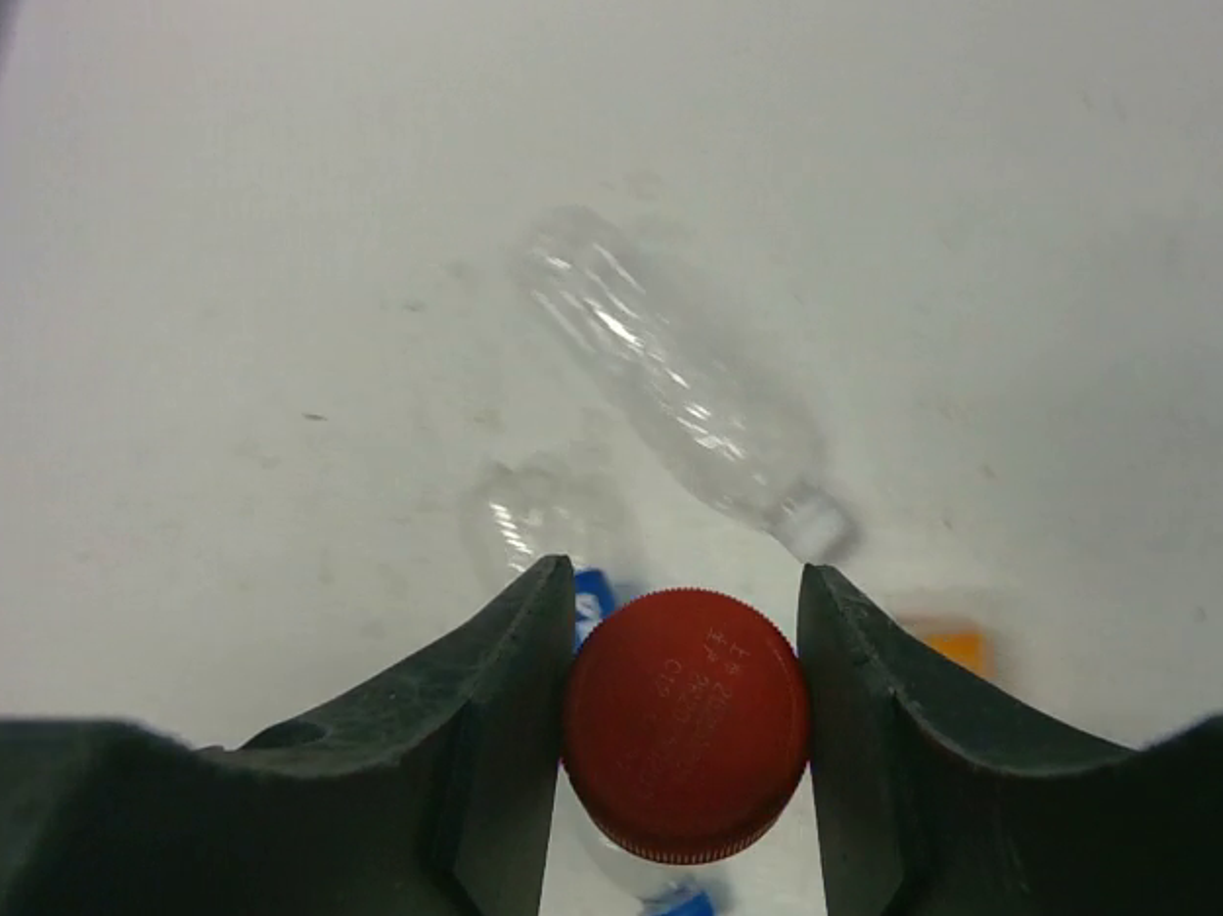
Vertical direction in the photo, the bottle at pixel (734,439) to the blue Pepsi label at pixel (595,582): down.
toward the bottle, the camera-relative depth direction for the red cap at pixel (687,719): farther
the on-screen vertical direction for getting the red cap at pixel (687,719) to the bottle is up
Compared with the blue Pepsi label, the red cap at pixel (687,719) is, in distance from the camera, closer.
